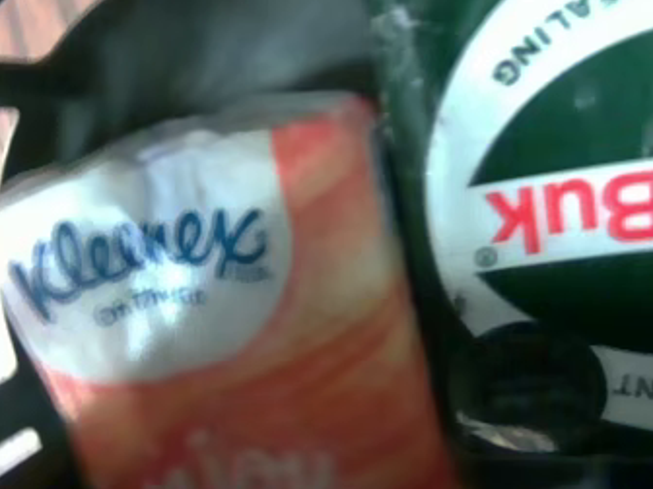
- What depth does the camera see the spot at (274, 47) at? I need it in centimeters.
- That's 9.2 centimeters.
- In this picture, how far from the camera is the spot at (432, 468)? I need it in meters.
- Approximately 0.067 meters.
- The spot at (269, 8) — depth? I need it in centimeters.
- Roughly 8.9 centimeters from the viewpoint.
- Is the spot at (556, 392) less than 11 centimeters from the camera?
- yes
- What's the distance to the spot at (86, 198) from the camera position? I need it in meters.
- Estimated at 0.060 meters.
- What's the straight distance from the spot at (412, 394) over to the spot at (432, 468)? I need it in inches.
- Approximately 0.4 inches.
